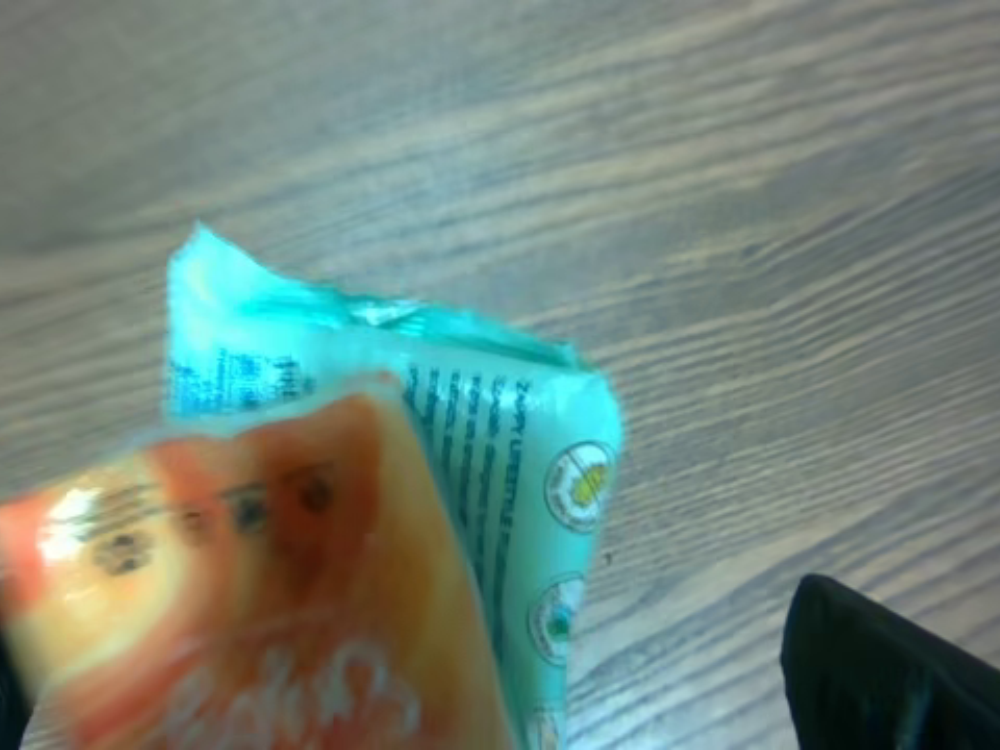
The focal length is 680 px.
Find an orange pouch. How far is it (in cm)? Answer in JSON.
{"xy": [240, 613], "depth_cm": 7.8}
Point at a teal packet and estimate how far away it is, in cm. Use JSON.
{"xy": [271, 336], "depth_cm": 10.2}
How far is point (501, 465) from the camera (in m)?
0.09
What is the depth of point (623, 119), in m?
0.21
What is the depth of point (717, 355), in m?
0.21
